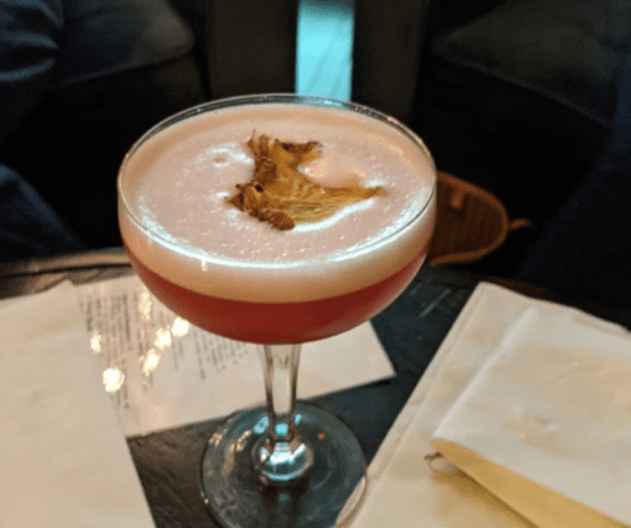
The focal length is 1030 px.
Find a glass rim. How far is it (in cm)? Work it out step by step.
Location: (278, 99)
Edges: (129, 149), (433, 157)
Size in pixels = √((433 - 129)² + (157 - 149)²) = 304 px
True size ≈ 9.6 cm
Depth = focal length × true size / size in pixels = 1030 × 9.6 / 304 = 32.5 cm
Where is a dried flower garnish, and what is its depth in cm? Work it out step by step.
Location: (290, 186)
Edges: (238, 185), (382, 191)
Size in pixels = √((382 - 238)² + (191 - 185)²) = 144 px
True size ≈ 4.0 cm
Depth = focal length × true size / size in pixels = 1030 × 4.0 / 144 = 28.6 cm
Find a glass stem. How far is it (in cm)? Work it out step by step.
Location: (282, 420)
Edges: (281, 345), (282, 483)
Size in pixels = √((282 - 281)² + (483 - 345)²) = 138 px
True size ≈ 4.6 cm
Depth = focal length × true size / size in pixels = 1030 × 4.6 / 138 = 34.3 cm
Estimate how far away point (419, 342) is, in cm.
37.5
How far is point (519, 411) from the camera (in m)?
0.330
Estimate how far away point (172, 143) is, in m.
0.310
